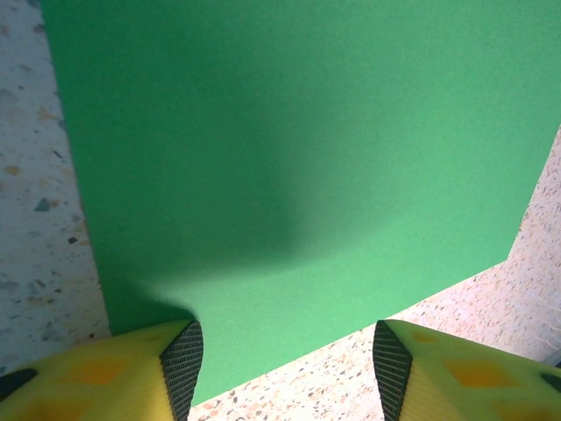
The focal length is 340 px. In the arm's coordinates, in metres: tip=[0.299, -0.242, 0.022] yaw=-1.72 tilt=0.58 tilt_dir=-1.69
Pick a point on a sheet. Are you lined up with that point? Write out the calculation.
Sheet: pixel (289, 158)
Where the gripper would land: (262, 308)
Offset right in the picture: about 0.009 m
Offset up in the picture: about 0.046 m
Picture right, in the arm's axes = (cos(yaw), sin(yaw)) = (cos(-1.72), sin(-1.72)) = (-0.149, -0.989)
Picture up, in the arm's axes = (-sin(yaw), cos(yaw)) = (0.989, -0.149)
Move = offset right * picture right + offset up * picture up = 0.009 * (-0.149, -0.989) + 0.046 * (0.989, -0.149) = (0.044, -0.016) m
Goal = tip + move = (0.299, -0.242) + (0.044, -0.016) = (0.343, -0.258) m
Distance to move = sqrt(0.044^2 + (-0.016)^2) = 0.047 m
Lined up (within 0.02 m)? 0.047 >= 0.02, so no
